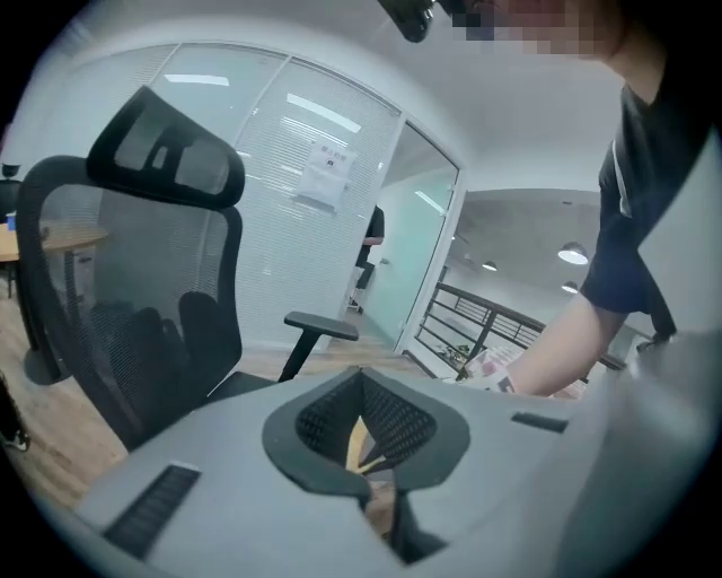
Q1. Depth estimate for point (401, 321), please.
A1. 2.04 m.

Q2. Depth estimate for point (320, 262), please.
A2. 1.29 m.

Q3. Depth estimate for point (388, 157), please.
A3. 1.24 m.

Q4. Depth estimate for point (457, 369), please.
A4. 1.62 m.

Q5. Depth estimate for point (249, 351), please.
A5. 1.22 m.

